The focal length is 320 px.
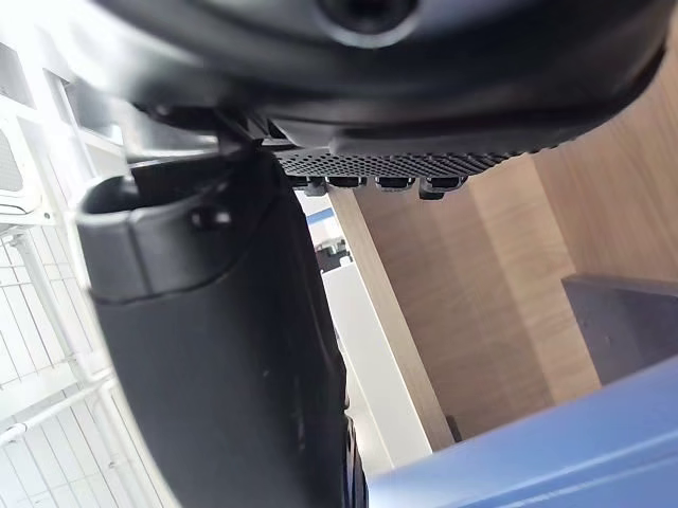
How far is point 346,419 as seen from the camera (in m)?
0.087

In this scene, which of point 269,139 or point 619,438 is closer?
point 269,139

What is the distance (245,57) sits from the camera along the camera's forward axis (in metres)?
0.043

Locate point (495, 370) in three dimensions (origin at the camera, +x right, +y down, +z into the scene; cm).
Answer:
(8.9, 6.7, 19.1)

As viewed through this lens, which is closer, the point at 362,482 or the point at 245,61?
the point at 245,61

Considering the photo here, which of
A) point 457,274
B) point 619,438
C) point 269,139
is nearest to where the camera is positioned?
point 269,139

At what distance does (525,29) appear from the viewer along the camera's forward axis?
1.61 inches

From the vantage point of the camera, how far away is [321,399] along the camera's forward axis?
0.069 m

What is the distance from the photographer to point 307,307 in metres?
0.068

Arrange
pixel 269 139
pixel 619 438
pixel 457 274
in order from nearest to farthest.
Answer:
pixel 269 139, pixel 619 438, pixel 457 274

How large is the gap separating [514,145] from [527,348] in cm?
17.0

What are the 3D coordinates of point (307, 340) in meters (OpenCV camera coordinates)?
(-0.008, 0.017, 0.067)

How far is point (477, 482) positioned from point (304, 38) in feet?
0.563

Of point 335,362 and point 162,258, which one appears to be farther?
point 335,362

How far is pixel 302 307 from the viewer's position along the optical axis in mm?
66

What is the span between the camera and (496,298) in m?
0.190

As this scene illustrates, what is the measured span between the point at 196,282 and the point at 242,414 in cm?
2.5

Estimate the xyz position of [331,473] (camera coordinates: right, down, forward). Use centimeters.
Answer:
(-0.3, 4.8, 7.1)

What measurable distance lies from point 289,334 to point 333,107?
41mm

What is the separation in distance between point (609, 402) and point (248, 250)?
0.622ft

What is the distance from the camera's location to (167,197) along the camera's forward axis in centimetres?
5.0

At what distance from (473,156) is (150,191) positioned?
0.213 ft

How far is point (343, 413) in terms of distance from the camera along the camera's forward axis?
0.268ft
